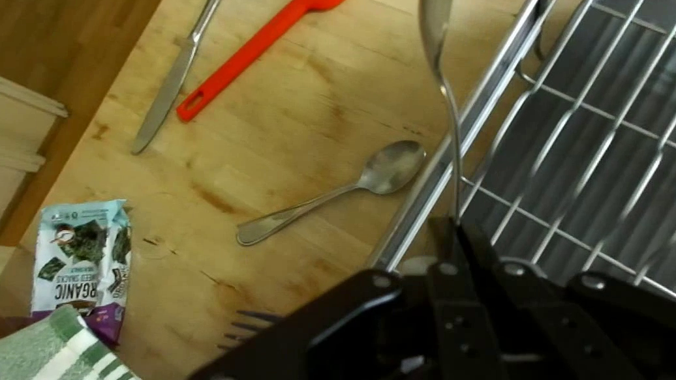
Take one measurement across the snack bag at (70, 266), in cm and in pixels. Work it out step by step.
Real size ≈ 9.0 cm
Edge pixels: (34, 263), (129, 273)
Size in the image = √((129 - 34)² + (273 - 263)²) = 96 px
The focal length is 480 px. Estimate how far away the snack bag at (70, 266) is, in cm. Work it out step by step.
Depth = focal length × real size / size in the image = 480 × 9.0 / 96 = 45.0 cm
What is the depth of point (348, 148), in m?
0.443
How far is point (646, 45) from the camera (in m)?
0.344
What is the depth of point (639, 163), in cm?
33.2
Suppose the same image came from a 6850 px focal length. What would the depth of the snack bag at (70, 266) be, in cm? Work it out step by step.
Depth = focal length × real size / size in the image = 6850 × 9.0 / 96 = 642.2 cm
